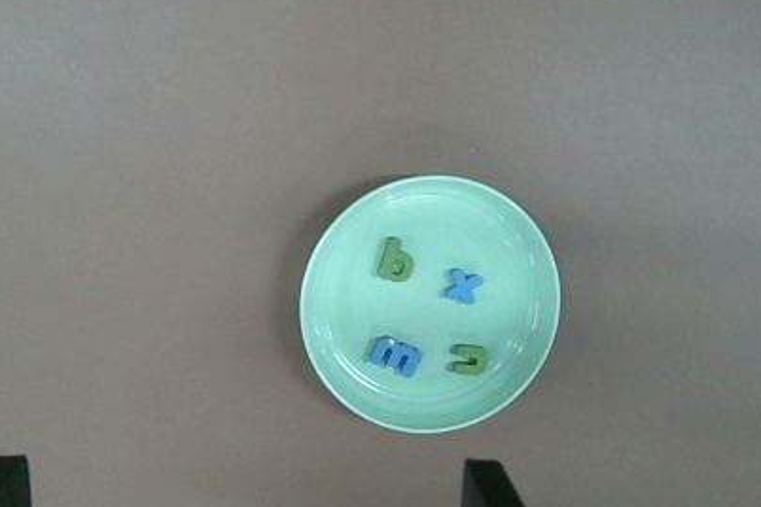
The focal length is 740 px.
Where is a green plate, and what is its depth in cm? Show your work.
Pixel: (423, 352)
Edges: (301, 304), (559, 304)
Apparent size = 559 - 301 = 258 px
Real size: about 19.8 cm
Distance = focal length * real size / apparent size = 740 * 19.8 / 258 = 56.8 cm
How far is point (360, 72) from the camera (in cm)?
55.6
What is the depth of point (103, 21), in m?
0.54
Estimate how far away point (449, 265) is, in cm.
57.4
